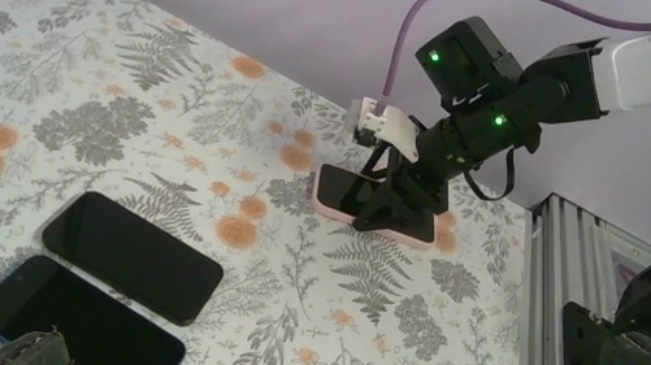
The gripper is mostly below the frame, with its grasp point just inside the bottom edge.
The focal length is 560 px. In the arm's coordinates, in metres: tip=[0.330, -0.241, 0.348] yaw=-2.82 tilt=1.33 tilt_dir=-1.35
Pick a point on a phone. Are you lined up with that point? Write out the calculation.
Phone: at (98, 234)
Where the gripper would land, going straight down: below the picture
Offset right in the picture ≈ -0.092 m
Offset up in the picture ≈ 0.277 m
Picture right, in the arm's axes = (cos(yaw), sin(yaw)) = (cos(-2.82), sin(-2.82)) = (-0.949, -0.316)
Picture up, in the arm's axes = (-sin(yaw), cos(yaw)) = (0.316, -0.949)
Move = offset right × picture right + offset up × picture up = -0.092 × (-0.949, -0.316) + 0.277 × (0.316, -0.949) = (0.175, -0.234) m
New position = tip + move = (0.330, -0.241) + (0.175, -0.234) = (0.505, -0.475) m
Length of the move = √(0.175² + (-0.234)²) = 0.292 m
Lined up (within 0.02 m)? 0.292 ≥ 0.02, so no
